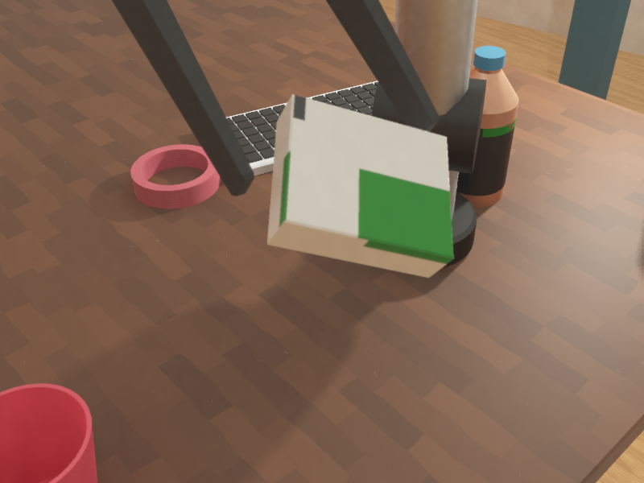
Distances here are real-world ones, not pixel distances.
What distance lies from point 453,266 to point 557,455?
0.219 m

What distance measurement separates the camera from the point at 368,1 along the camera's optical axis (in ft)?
1.114

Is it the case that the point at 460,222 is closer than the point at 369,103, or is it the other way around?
the point at 460,222

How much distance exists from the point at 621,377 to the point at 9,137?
0.766 meters

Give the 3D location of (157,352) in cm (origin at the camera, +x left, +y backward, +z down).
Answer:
(14.2, -60.5, 9.6)

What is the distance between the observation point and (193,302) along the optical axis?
654 millimetres

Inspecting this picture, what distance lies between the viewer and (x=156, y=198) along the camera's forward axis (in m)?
0.766

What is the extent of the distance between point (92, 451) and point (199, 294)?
23.4 centimetres

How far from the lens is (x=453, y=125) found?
59.4 cm

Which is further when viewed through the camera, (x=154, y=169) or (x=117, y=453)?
(x=154, y=169)

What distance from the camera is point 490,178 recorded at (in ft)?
2.433

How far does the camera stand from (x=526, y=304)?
0.643 m

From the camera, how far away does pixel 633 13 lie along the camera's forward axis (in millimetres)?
2986

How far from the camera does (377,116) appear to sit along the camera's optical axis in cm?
60.8

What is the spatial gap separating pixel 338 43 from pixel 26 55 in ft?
1.614

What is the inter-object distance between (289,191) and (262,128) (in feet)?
2.017

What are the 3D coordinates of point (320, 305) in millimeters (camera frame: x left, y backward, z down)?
(1, -647, 59)

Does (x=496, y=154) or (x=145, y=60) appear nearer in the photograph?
(x=496, y=154)

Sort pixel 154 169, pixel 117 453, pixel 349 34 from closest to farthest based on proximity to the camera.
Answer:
pixel 349 34
pixel 117 453
pixel 154 169

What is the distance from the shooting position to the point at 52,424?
48.3 centimetres

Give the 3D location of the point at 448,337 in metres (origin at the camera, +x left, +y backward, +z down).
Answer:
(-0.111, -0.612, 0.084)

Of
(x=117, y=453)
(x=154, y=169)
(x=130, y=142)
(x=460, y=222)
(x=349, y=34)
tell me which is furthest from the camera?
(x=130, y=142)

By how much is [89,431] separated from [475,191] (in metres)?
0.471
